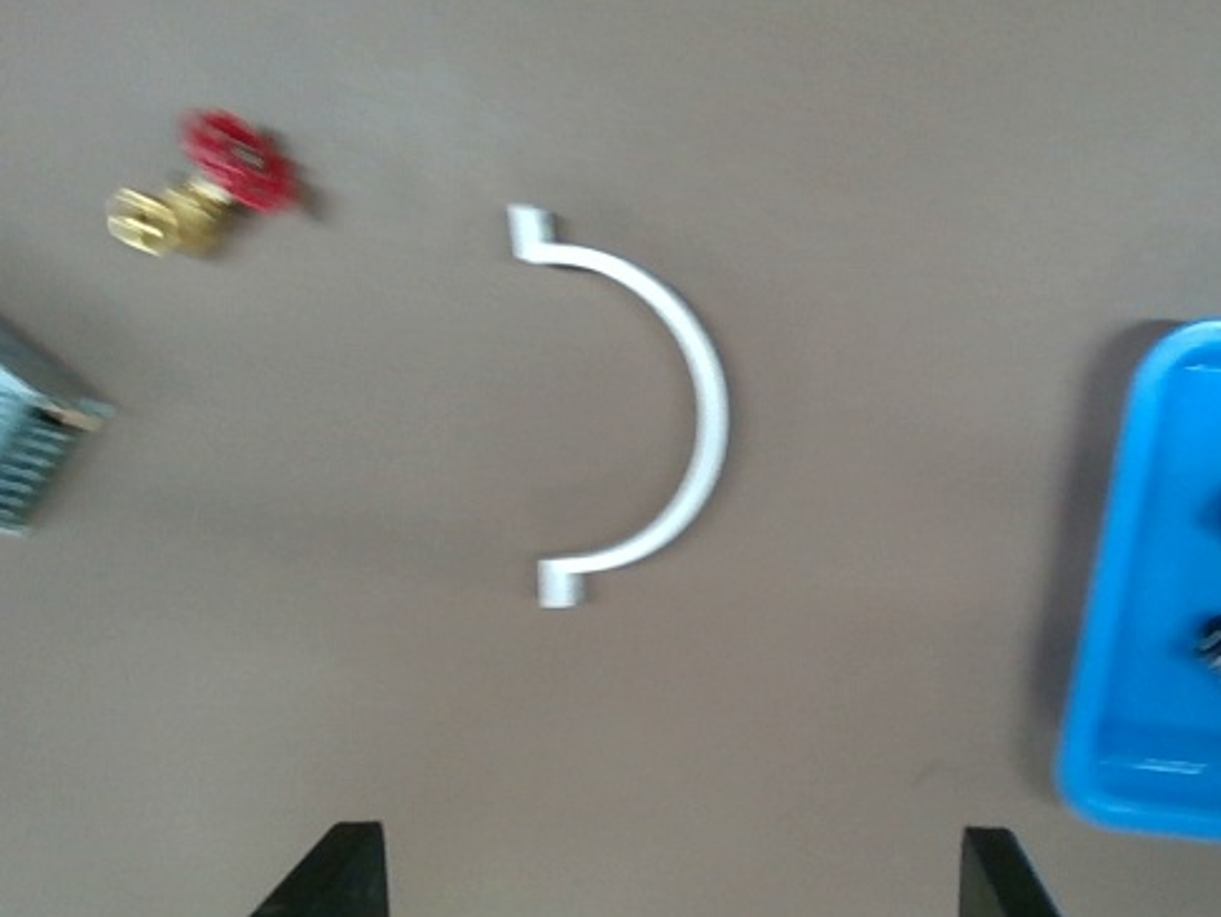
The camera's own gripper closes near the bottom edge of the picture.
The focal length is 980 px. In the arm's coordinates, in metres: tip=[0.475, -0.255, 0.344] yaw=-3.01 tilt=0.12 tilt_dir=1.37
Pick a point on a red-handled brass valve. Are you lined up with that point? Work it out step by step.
Red-handled brass valve: pixel (242, 172)
Where the gripper would land: (740, 496)
Gap right in the image ≈ -0.223 m
Gap up in the image ≈ 0.161 m
Image right, in the arm's axes = (cos(yaw), sin(yaw)) = (cos(-3.01), sin(-3.01)) = (-0.991, -0.131)
Image up, in the arm's axes = (-sin(yaw), cos(yaw)) = (0.131, -0.991)
Move = gap right × image right + gap up × image up = -0.223 × (-0.991, -0.131) + 0.161 × (0.131, -0.991) = (0.242, -0.130) m
Goal = tip + move = (0.475, -0.255) + (0.242, -0.130) = (0.717, -0.385) m
Length of the move = √(0.242² + (-0.130)²) = 0.275 m
Lined up (within 0.02 m)? 0.275 ≥ 0.02, so no
